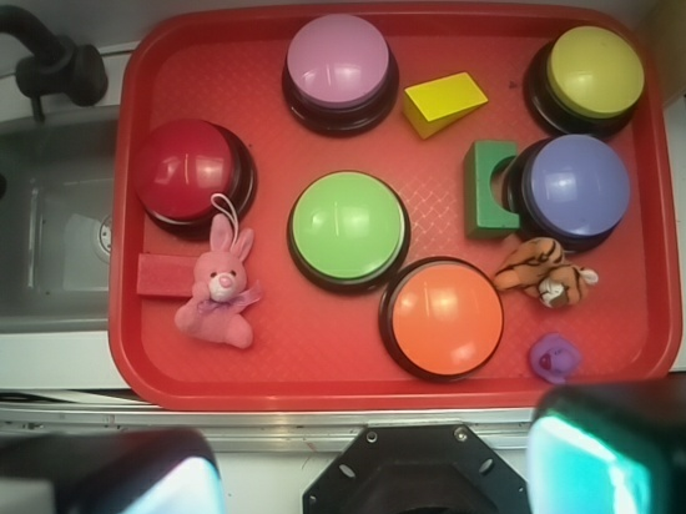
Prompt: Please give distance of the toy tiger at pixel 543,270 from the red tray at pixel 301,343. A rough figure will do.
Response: around 18cm

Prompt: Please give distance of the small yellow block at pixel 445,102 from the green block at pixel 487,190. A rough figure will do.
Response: around 7cm

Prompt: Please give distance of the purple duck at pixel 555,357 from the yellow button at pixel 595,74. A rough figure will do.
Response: around 20cm

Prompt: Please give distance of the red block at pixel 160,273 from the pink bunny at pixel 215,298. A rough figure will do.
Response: around 5cm

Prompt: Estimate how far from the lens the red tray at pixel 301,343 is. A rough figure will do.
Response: around 30cm

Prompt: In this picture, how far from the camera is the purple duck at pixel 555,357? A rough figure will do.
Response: around 29cm

